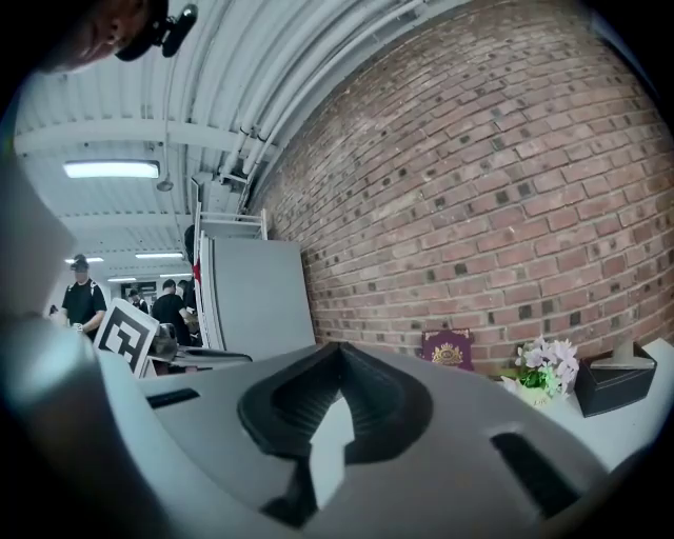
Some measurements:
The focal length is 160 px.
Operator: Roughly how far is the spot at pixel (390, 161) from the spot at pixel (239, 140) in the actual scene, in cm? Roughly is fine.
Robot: Approx. 130 cm.
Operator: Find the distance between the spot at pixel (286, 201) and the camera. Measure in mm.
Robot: Approx. 1240 mm.
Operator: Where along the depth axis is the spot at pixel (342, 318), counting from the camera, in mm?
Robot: Approx. 830 mm.
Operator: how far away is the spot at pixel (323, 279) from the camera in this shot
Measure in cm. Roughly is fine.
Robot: Approx. 93 cm.
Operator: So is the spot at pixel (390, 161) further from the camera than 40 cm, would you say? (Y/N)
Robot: Y.
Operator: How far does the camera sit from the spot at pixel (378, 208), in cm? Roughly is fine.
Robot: Approx. 65 cm.
